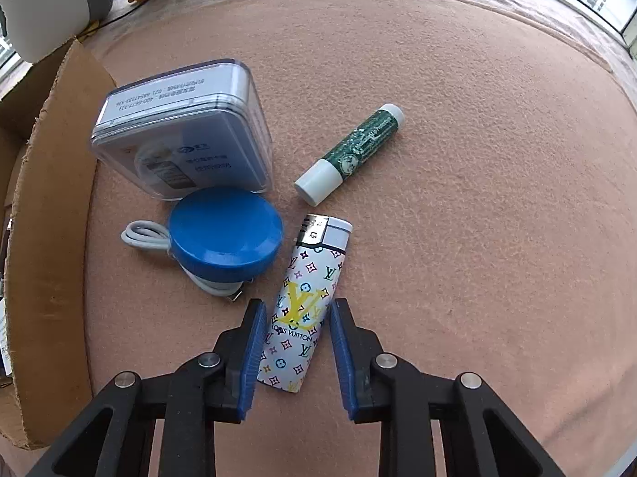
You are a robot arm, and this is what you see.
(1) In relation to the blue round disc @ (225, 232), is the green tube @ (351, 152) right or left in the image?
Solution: right
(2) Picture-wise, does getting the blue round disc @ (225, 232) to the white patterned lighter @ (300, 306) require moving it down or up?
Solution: down
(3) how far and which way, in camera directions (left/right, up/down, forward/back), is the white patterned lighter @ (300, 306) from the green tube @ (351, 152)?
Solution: left: 2.4 centimeters, down: 6.9 centimeters and back: 1.3 centimeters
